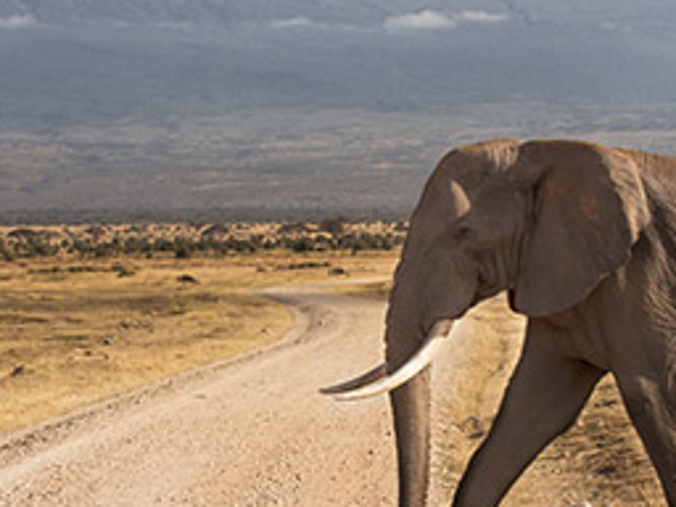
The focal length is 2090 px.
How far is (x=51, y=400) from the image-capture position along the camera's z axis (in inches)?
1037

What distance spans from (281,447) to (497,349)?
51.8 feet

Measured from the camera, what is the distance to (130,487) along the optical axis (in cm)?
1726

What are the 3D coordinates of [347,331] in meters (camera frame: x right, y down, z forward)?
(0.18, 1.51, 40.57)

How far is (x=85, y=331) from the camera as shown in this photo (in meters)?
43.8

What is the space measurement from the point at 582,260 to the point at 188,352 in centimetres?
2320

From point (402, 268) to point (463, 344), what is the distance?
2271 cm

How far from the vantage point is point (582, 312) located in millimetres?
13455

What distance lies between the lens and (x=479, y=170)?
1397 cm

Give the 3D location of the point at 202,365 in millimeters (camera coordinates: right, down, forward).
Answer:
(-2120, 1750, 32768)

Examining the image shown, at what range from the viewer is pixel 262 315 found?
48.2 meters

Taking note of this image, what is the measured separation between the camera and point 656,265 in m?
13.2

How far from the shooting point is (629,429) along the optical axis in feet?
70.5

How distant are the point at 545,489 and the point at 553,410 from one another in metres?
4.49

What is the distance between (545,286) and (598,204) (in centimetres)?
63

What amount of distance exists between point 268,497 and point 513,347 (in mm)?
20380

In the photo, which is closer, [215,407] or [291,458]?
[291,458]

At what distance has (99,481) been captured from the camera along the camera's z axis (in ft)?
57.6

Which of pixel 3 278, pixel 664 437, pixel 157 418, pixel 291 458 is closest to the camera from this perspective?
pixel 664 437

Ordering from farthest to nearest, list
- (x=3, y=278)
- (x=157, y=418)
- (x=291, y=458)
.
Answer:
(x=3, y=278) > (x=157, y=418) > (x=291, y=458)

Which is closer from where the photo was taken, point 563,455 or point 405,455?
point 405,455

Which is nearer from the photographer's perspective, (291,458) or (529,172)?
(529,172)

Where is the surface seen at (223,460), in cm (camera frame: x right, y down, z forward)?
(-104, 188, 1905)
